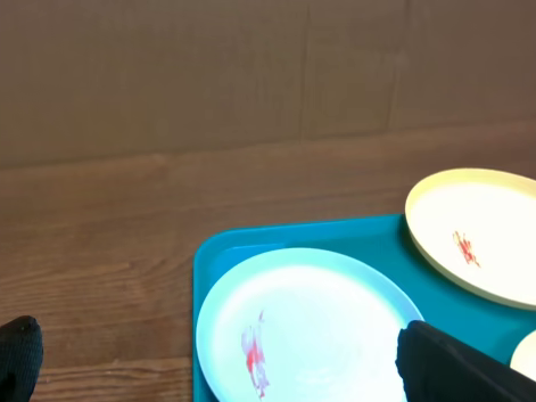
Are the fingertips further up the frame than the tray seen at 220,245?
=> No.
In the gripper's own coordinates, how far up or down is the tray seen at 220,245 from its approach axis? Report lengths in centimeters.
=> 14.6 centimeters down.
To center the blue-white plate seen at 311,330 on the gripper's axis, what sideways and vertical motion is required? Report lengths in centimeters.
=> 7.8 centimeters right, then 16.5 centimeters down.
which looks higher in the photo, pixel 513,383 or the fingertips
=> The fingertips.
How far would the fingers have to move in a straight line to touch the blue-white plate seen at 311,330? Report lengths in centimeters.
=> 24.9 centimeters.
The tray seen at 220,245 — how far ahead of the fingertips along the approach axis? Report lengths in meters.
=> 0.277 meters.
